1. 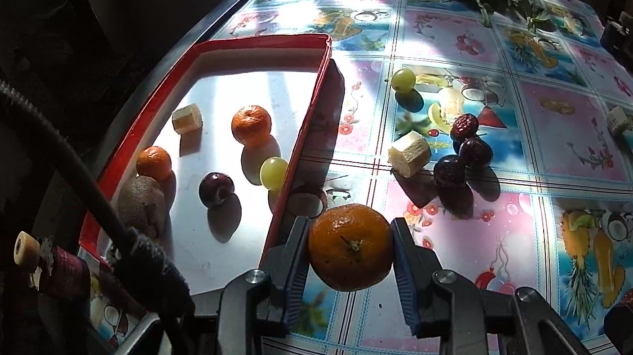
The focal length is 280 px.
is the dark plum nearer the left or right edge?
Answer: left
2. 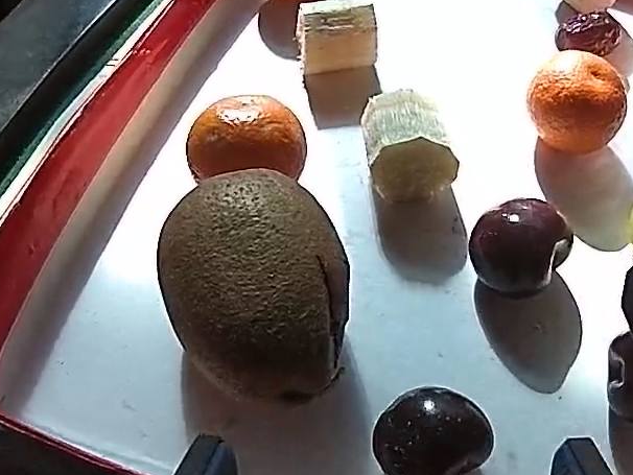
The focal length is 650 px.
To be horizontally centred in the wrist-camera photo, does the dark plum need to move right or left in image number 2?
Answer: left
